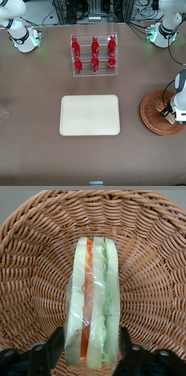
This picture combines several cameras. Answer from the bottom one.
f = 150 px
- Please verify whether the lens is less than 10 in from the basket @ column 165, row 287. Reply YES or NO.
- YES
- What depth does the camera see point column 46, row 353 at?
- Estimated at 110 mm.
